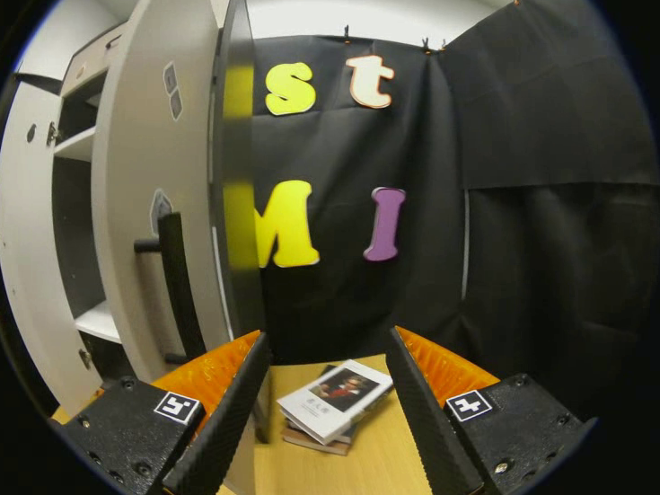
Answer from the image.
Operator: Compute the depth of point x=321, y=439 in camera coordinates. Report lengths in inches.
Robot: 15.0 in
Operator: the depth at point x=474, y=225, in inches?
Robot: 34.1 in
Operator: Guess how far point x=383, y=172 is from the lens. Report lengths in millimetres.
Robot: 892 mm
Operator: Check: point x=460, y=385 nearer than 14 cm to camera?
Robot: yes
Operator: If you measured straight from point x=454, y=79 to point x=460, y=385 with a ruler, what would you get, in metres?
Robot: 1.134 m
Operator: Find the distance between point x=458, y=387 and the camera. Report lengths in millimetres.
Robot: 85 mm
